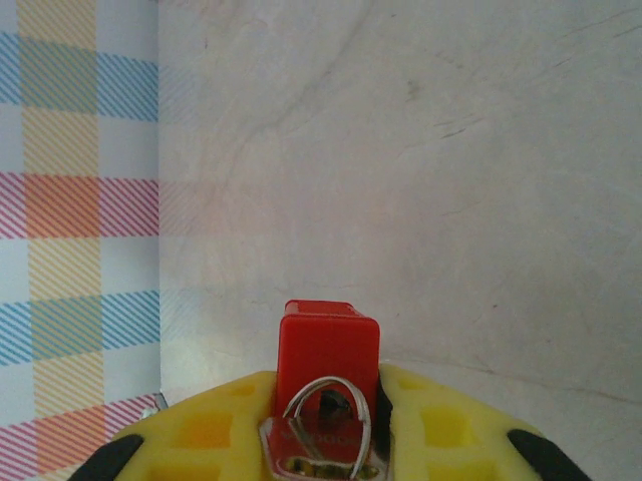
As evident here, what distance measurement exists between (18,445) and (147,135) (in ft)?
1.565

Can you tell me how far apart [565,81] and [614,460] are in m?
0.099

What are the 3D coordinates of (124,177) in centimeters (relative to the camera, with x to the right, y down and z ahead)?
(-28.5, -9.5, 58.4)

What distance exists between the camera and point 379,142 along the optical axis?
6.61 inches

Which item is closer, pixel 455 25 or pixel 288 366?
pixel 288 366

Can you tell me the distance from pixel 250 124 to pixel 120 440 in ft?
0.820

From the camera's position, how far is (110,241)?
58.3cm

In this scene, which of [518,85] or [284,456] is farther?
[518,85]

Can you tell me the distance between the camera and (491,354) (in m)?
0.127

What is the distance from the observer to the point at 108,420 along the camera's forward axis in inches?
23.96

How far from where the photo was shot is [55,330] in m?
0.557

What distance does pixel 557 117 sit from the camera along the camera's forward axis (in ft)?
0.352

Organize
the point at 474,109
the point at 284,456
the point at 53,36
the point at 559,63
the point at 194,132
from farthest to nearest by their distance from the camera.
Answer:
the point at 53,36
the point at 194,132
the point at 474,109
the point at 559,63
the point at 284,456

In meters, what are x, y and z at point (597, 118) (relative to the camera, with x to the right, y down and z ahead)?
(0.071, -0.031, 0.099)

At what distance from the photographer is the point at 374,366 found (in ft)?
0.276

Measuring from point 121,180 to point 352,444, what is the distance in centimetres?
60.3

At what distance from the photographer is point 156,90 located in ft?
1.951

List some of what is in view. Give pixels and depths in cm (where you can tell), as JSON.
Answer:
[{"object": "wire ring", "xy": [323, 399]}, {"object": "red block", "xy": [327, 351], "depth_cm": 8.4}]
